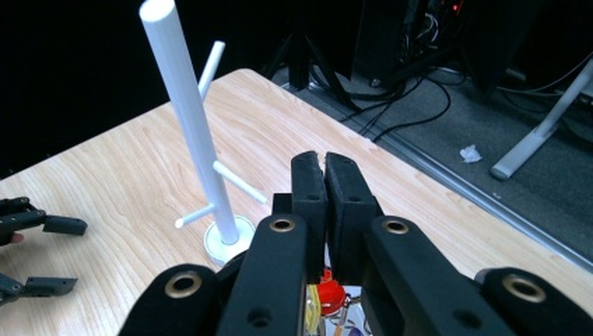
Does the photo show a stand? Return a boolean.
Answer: true
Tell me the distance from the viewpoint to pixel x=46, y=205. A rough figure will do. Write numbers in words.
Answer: forty centimetres
